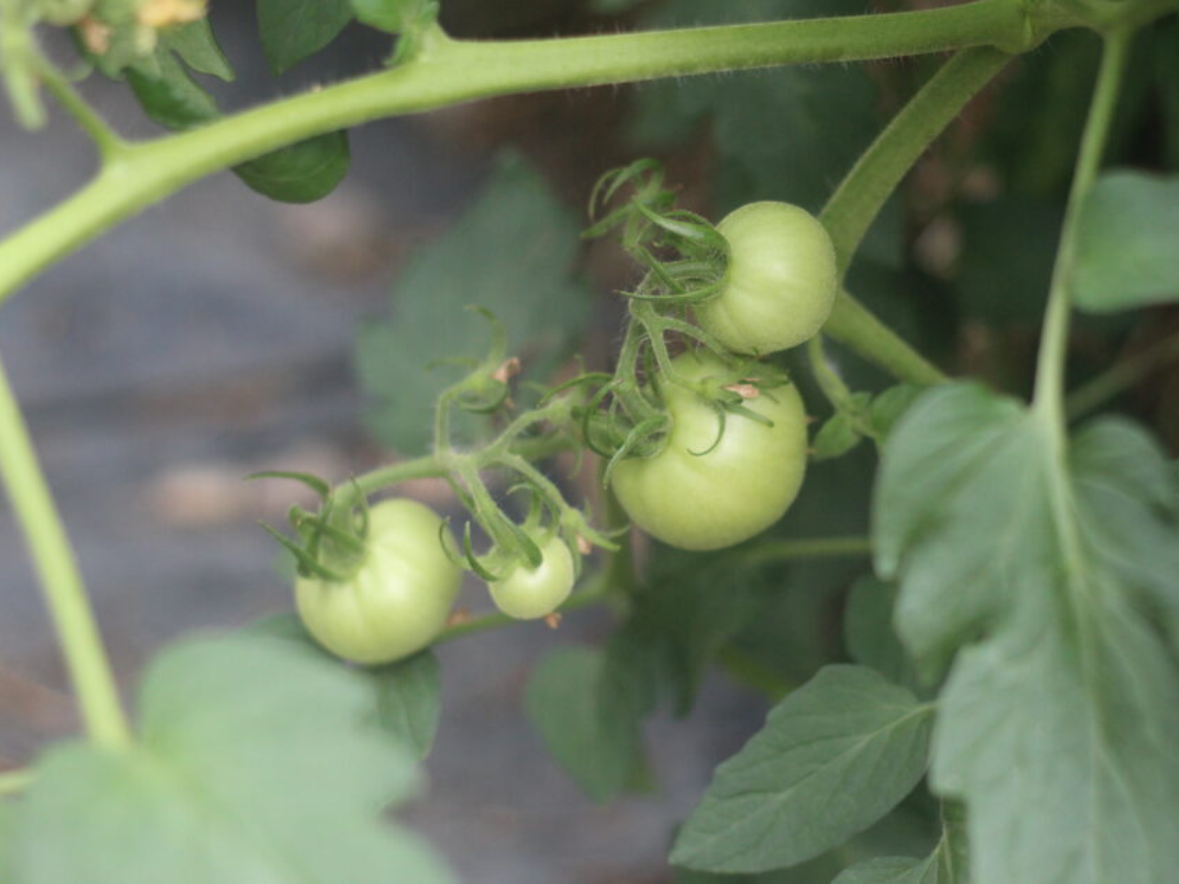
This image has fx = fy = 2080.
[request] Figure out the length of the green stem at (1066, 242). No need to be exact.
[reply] 7 centimetres
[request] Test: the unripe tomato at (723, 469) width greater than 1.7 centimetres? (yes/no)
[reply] yes
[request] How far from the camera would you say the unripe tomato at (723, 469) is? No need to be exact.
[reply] 41 centimetres
